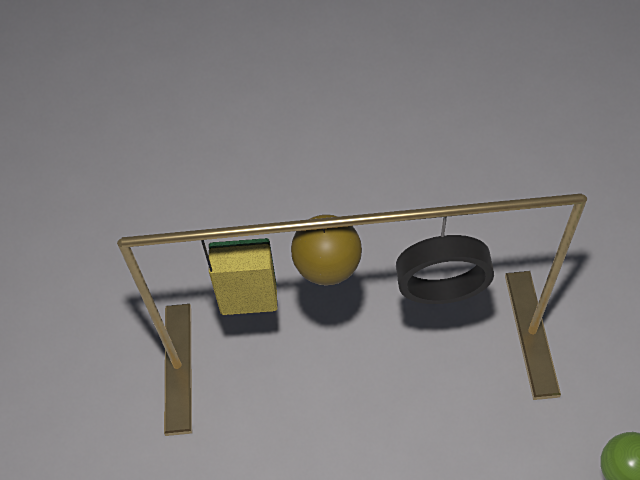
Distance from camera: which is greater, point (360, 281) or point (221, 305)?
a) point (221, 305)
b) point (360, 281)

b

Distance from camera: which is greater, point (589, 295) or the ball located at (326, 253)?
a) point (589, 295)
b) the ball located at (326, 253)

a

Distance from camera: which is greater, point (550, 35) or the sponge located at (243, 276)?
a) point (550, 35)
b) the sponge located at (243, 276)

a

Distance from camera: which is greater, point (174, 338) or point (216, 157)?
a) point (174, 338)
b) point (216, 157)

b

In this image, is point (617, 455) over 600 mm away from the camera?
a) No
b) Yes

b

